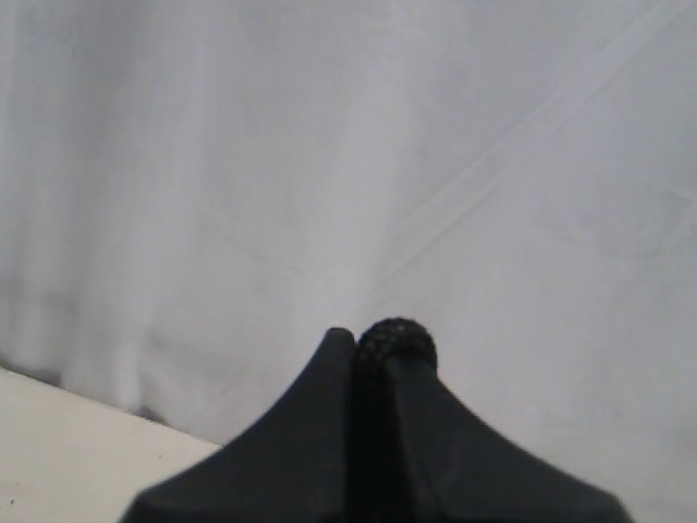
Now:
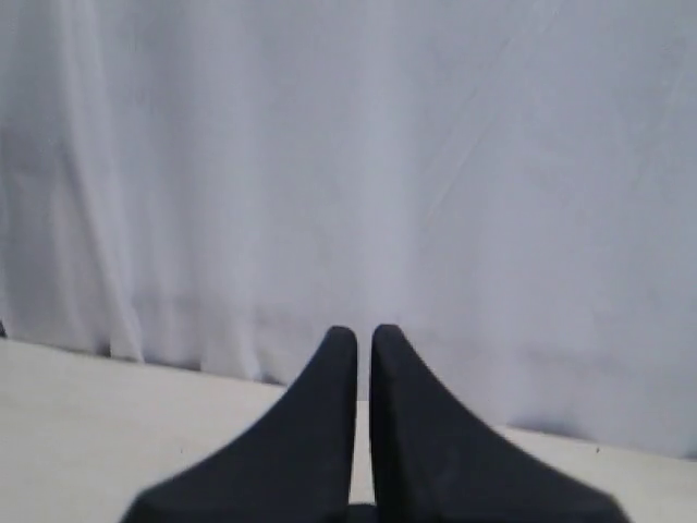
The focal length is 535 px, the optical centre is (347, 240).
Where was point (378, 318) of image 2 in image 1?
hidden
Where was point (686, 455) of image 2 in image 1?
out of view
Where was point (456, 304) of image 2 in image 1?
hidden
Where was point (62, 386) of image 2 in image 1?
out of view
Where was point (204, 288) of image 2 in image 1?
[89, 289]
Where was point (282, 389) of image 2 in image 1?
[162, 429]
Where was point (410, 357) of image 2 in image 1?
on the gripper
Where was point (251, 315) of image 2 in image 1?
[143, 334]
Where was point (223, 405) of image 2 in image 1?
[82, 442]
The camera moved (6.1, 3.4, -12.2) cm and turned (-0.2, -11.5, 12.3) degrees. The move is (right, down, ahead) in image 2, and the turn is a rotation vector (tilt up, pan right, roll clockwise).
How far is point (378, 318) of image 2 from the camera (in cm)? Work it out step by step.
Same point in image 1: hidden, so can't triangulate
Estimated depth ≈ 74.2 cm
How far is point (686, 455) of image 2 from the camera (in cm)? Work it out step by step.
Same point in image 1: out of view, so can't triangulate
Estimated depth ≈ 69.2 cm
